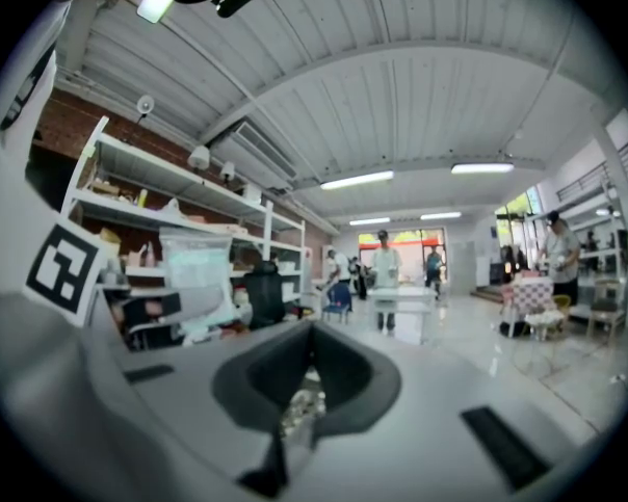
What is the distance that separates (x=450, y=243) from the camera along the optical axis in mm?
4451

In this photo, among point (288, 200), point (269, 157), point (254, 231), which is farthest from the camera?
point (288, 200)

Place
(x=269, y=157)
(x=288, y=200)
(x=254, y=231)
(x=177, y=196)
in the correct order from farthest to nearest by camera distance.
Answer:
(x=288, y=200)
(x=254, y=231)
(x=269, y=157)
(x=177, y=196)

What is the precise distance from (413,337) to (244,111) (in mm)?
3631

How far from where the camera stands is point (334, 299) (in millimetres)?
2620

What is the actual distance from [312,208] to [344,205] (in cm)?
94.0

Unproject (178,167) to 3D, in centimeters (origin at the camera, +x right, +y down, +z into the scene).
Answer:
(-114.3, -69.2, 96.2)

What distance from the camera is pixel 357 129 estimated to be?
1.71 meters

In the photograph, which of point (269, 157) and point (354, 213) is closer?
point (269, 157)

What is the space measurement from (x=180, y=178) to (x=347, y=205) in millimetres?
3908

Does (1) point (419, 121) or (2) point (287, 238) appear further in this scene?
(2) point (287, 238)

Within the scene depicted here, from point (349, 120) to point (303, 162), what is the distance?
1.11 meters

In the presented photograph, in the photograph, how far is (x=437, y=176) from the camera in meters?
2.47

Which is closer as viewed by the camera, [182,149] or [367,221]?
[182,149]

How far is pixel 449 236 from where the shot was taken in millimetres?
4503

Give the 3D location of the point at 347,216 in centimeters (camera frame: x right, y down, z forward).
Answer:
(102.0, -103.2, 457.2)

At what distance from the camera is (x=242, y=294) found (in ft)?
5.58

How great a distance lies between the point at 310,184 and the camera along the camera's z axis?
2.96 meters

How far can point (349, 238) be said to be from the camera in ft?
18.16

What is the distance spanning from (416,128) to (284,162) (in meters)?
1.94

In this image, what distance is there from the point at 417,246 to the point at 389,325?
406.8cm

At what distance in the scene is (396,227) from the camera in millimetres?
5276

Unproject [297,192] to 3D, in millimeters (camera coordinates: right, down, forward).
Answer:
(-383, -1388, 3557)
